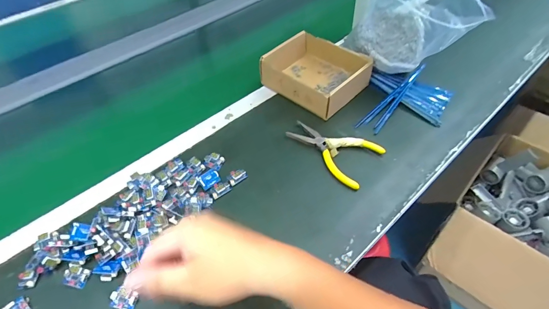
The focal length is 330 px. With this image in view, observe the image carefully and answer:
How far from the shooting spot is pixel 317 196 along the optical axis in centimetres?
47.8

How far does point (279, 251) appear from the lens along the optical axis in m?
0.307

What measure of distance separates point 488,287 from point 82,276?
102.8 cm

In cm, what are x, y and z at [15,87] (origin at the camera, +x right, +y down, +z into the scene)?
(-60.2, -15.5, 76.7)

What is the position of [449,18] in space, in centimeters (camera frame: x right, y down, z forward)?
(27.8, -21.7, 52.7)

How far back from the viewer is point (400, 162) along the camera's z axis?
20.44 inches

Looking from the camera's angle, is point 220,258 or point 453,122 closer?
point 220,258

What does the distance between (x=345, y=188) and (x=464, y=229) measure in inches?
21.27

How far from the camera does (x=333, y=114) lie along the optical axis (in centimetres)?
58.1

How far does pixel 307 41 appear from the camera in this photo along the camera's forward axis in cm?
68.8

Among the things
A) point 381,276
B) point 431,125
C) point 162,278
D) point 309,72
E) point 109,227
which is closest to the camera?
point 162,278

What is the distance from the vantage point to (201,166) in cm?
50.9

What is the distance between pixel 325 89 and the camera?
2.065 ft

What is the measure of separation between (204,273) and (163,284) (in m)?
0.036

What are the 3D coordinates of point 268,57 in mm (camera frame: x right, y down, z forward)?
(-12, -177, 604)

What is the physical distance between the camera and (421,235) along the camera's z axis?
0.914 meters

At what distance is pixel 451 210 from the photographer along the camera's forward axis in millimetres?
863

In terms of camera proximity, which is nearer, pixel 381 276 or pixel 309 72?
pixel 381 276

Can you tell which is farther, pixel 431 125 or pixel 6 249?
pixel 431 125

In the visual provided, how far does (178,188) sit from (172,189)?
1.0 centimetres

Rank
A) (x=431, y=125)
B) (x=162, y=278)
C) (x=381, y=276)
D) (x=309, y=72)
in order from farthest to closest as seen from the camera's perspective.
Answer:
(x=309, y=72), (x=431, y=125), (x=381, y=276), (x=162, y=278)

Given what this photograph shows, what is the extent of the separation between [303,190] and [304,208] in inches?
1.21

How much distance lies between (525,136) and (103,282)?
1.530m
